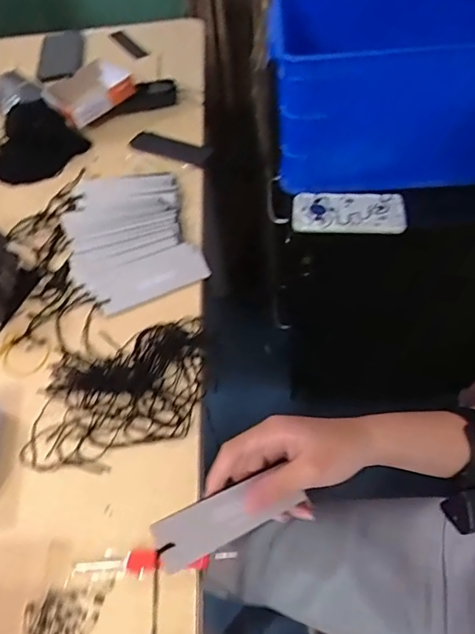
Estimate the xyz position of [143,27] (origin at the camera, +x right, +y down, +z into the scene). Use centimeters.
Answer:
(-18.3, -56.5, 94.1)

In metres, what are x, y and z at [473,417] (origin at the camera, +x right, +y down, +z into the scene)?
(0.205, 0.088, 0.417)

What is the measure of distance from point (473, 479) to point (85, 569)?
324 mm

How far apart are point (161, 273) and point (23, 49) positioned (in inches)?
28.89

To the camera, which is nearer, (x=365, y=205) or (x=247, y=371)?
(x=365, y=205)

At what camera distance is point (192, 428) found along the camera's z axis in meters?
0.44

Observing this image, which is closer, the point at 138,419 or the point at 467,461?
the point at 467,461

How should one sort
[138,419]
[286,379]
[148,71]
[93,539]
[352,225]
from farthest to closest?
[286,379] > [148,71] > [352,225] > [138,419] > [93,539]

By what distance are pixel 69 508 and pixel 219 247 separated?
0.93 m

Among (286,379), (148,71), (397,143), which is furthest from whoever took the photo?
(286,379)

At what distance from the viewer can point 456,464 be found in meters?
0.41

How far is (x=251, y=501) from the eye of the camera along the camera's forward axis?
0.35m

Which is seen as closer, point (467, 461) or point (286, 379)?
point (467, 461)

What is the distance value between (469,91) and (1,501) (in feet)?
2.58

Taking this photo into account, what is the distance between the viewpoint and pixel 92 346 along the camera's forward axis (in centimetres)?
50.6

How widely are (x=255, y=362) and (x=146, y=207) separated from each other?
0.69 m

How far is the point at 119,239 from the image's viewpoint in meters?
0.58

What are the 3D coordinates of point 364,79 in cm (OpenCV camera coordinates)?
(17.0, -31.9, 64.6)

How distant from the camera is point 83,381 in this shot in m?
0.48

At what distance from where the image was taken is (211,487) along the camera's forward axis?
0.35 metres

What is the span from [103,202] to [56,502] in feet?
1.22

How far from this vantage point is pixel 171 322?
0.51 meters

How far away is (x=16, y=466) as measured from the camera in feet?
1.43
